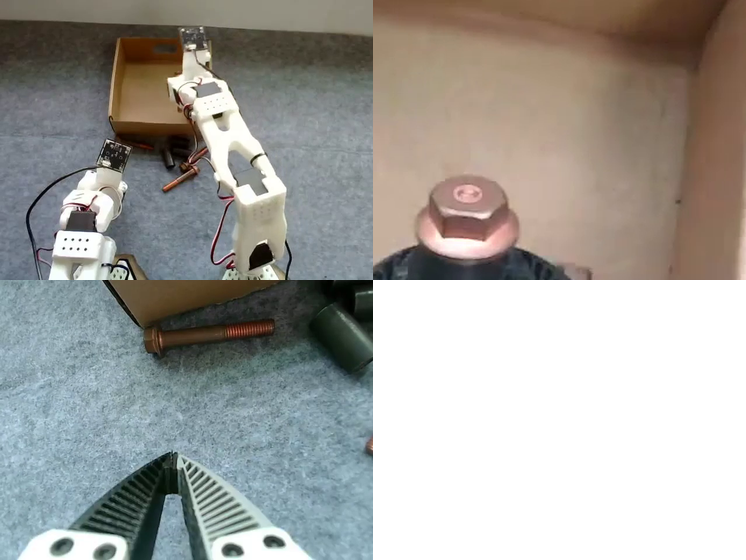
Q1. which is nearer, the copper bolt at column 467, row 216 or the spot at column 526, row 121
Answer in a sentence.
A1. Of the two, the copper bolt at column 467, row 216 and the spot at column 526, row 121, the one nearest the camera is the copper bolt at column 467, row 216.

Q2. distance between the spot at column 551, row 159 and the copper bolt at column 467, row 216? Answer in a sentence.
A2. As the crow flies, the spot at column 551, row 159 to the copper bolt at column 467, row 216 is 105 mm.

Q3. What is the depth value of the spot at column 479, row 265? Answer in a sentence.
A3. The distance from the camera to the spot at column 479, row 265 is 105 mm.

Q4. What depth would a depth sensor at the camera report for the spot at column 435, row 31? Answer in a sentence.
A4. Relative to the camera, the spot at column 435, row 31 sits at a depth of 225 mm.

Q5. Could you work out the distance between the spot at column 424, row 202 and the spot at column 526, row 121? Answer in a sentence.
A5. As the crow flies, the spot at column 424, row 202 to the spot at column 526, row 121 is 51 mm.

